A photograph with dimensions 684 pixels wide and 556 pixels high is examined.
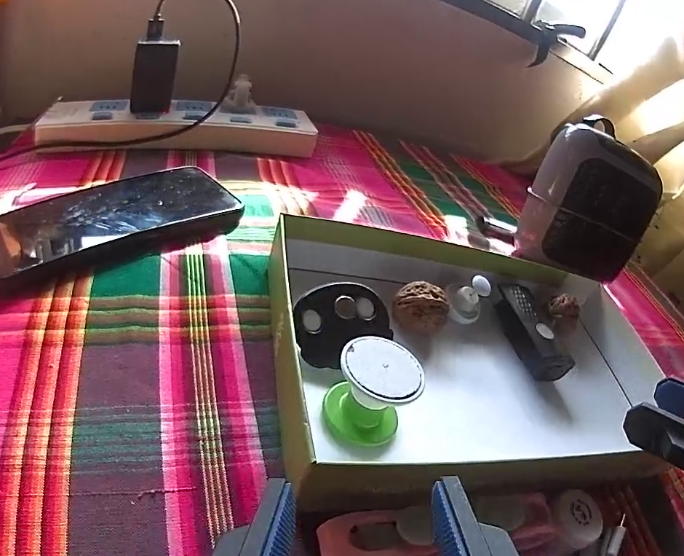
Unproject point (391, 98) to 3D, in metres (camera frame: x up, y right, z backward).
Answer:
(0.236, 0.060, -0.549)

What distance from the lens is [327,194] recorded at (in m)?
0.355

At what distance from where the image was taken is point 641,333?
35.0 cm

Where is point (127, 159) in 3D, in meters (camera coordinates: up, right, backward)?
(0.105, -0.174, -0.332)

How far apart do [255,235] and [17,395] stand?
0.554ft

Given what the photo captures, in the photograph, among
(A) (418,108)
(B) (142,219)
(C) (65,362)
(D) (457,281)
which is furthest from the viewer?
(A) (418,108)

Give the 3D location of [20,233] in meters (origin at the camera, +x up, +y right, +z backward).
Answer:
(0.036, -0.183, -0.210)

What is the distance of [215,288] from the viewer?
0.228 m

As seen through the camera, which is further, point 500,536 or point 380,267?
point 380,267

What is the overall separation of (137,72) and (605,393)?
435 millimetres

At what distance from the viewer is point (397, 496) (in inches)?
5.63

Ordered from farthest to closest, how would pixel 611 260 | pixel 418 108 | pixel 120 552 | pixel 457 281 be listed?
pixel 418 108
pixel 611 260
pixel 457 281
pixel 120 552

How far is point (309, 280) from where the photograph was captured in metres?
0.251

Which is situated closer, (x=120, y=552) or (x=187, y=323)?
(x=120, y=552)

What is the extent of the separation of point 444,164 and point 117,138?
1.200 ft

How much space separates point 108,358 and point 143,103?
268 mm

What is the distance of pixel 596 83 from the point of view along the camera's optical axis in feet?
1.910

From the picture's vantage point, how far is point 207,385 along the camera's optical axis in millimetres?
179

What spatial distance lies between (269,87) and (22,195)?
32.8 centimetres

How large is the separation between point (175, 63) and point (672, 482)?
1.602 ft

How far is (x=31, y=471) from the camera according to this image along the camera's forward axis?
12.4 cm

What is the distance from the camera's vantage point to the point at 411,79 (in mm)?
539

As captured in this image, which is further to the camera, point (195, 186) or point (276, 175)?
point (276, 175)
